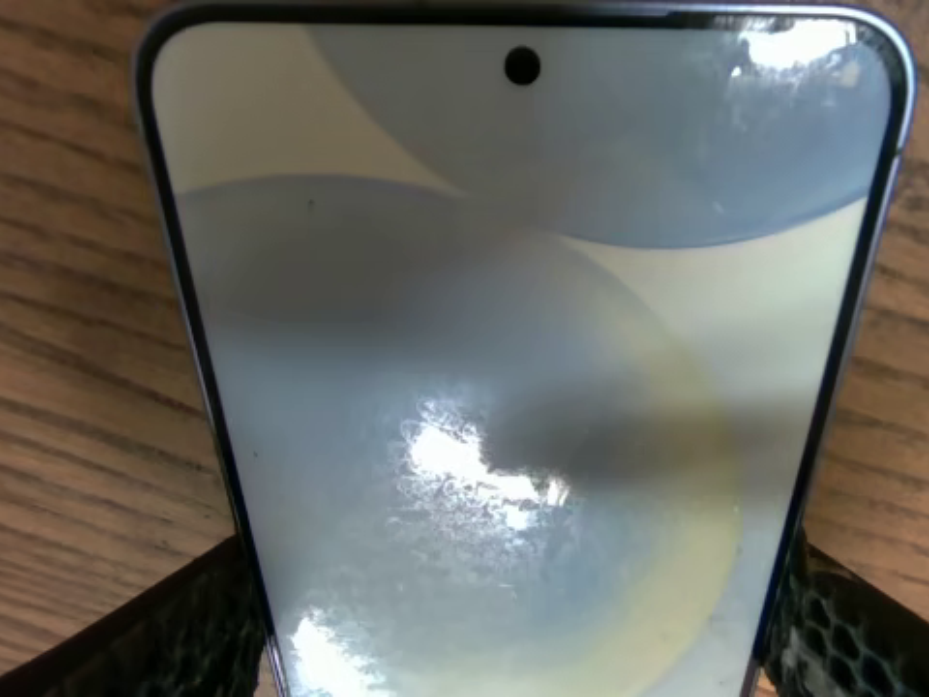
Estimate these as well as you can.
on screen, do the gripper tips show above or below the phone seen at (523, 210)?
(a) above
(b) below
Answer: (b) below
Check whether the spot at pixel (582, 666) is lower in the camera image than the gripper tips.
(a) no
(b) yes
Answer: (b) yes
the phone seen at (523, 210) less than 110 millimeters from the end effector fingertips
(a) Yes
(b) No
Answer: (a) Yes
